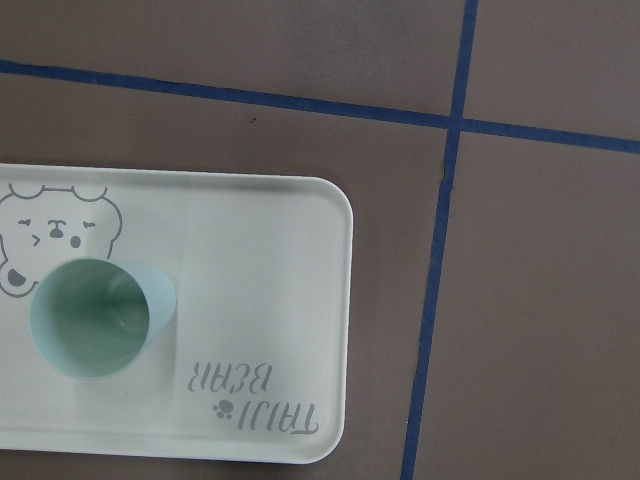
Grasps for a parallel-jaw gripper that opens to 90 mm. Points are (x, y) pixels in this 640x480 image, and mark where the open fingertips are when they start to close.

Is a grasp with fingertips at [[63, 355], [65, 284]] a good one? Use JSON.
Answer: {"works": false, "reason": "finger_hits_object"}

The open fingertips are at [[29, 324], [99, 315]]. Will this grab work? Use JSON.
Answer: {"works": true}

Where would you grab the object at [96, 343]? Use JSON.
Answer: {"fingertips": [[79, 250], [125, 374]]}

